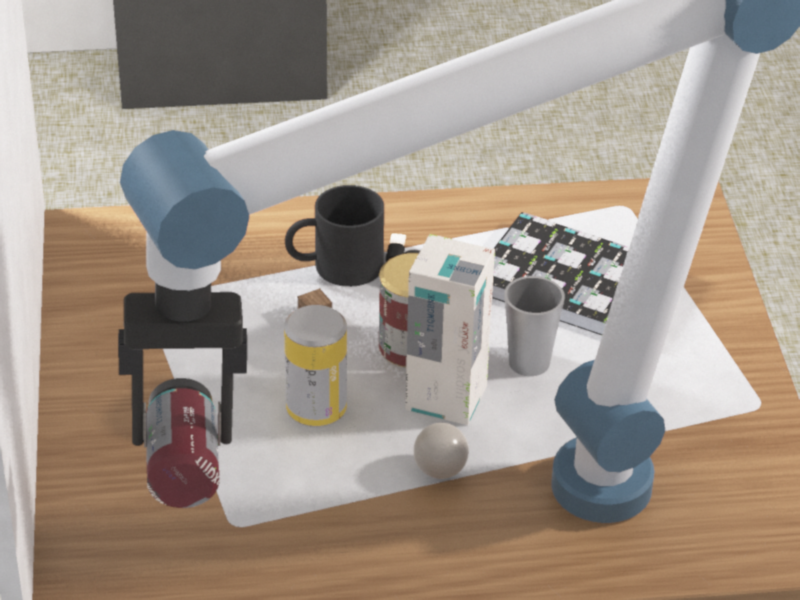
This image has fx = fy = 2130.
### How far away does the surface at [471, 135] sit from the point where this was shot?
4.27 meters

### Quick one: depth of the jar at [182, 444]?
1.84 meters

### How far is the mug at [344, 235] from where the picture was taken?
2.41 meters

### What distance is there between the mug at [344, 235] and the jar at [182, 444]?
0.61 meters

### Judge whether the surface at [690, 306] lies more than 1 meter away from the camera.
yes

